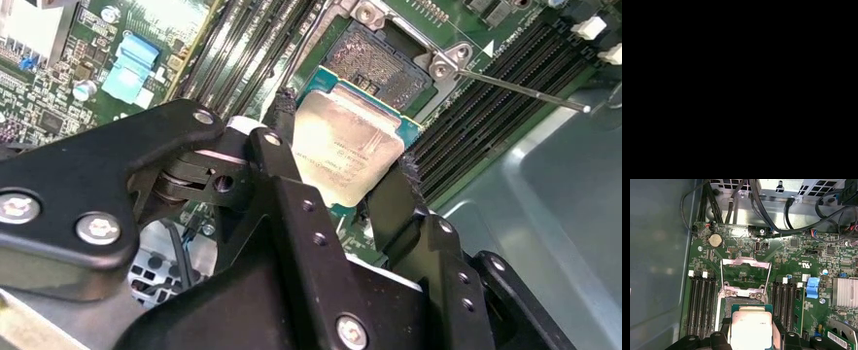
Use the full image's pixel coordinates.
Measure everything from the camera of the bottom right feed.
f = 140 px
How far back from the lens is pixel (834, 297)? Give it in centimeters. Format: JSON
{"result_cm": 20.8}
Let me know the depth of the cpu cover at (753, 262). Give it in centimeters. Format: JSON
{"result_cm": 21.7}
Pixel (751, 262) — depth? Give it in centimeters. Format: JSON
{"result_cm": 21.7}
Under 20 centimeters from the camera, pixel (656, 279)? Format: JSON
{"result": true}
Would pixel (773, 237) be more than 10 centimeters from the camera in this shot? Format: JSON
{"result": true}
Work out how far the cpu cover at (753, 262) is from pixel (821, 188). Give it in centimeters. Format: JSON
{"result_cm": 15.4}
